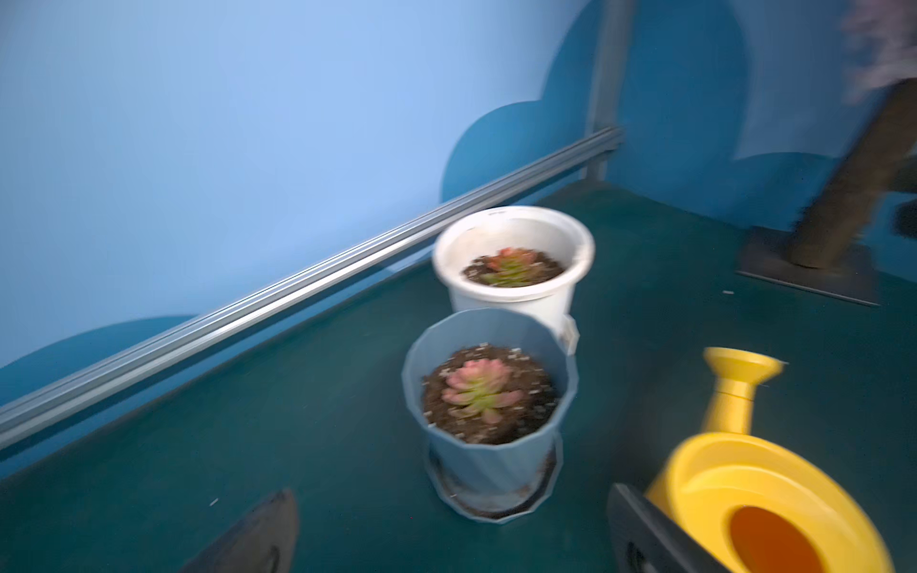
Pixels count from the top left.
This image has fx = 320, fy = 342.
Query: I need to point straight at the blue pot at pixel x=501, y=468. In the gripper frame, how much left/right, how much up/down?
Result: Right: 36 mm and down: 116 mm
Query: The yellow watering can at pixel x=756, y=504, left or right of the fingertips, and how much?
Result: Right: 187 mm
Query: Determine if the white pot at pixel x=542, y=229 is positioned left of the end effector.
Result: Nope
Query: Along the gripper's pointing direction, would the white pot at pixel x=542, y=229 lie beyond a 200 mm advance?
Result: Yep
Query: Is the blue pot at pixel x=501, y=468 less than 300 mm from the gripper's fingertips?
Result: Yep
